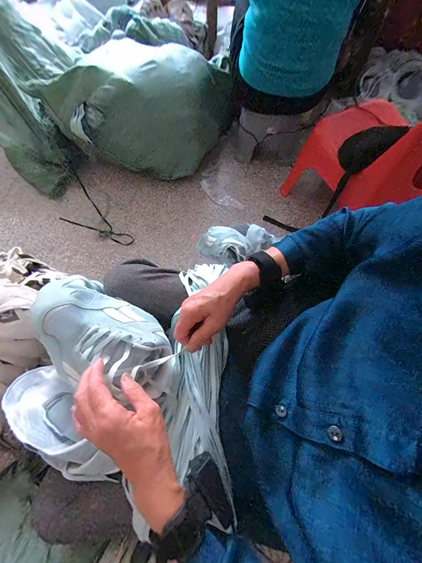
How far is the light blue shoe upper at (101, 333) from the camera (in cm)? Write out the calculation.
Edge pixels: (33, 303), (165, 388)
Actual size ≈ 25.5 cm
Size in the image = sqrt((165 - 33)^2 + (388 - 303)^2) = 157 px
Focal length ≈ 250 px
Depth = focal length * actual size / size in the image = 250 * 25.5 / 157 = 40.6 cm
